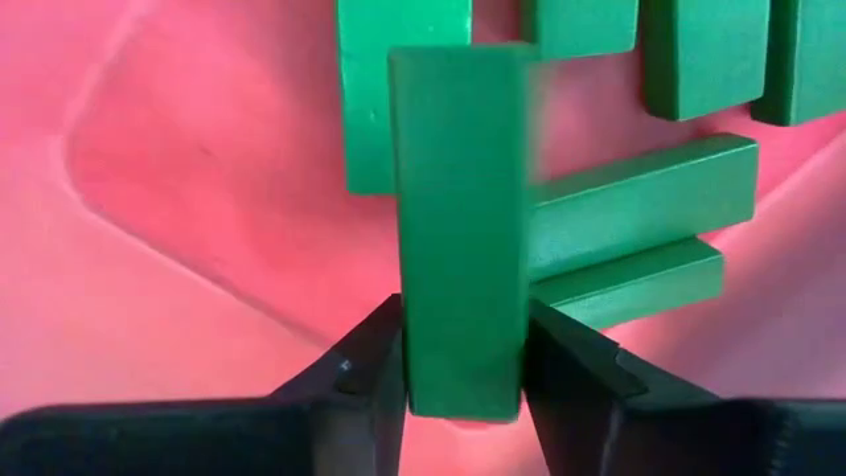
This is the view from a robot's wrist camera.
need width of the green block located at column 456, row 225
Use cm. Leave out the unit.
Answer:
2.4
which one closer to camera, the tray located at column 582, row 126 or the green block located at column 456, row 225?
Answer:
green block
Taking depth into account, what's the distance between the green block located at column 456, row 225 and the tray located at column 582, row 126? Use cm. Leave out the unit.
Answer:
6.4
